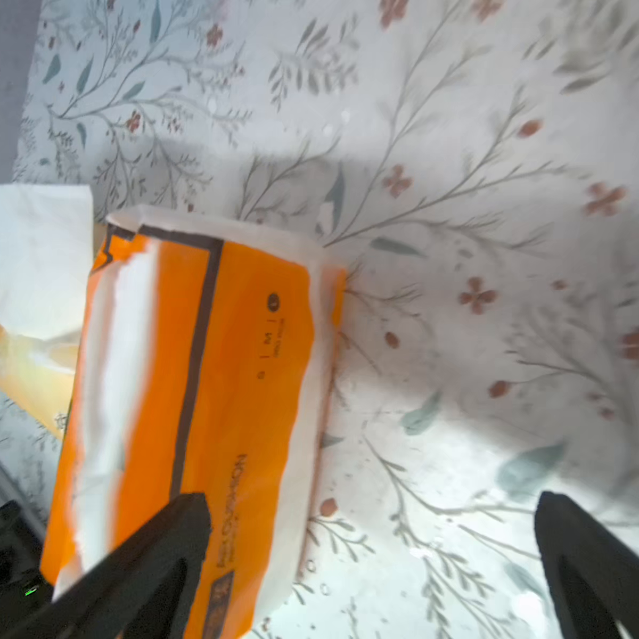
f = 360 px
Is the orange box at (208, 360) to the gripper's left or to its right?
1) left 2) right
1

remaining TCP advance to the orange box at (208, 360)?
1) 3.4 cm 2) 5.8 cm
1

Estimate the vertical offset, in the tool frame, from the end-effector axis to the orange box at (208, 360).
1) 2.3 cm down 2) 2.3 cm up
2

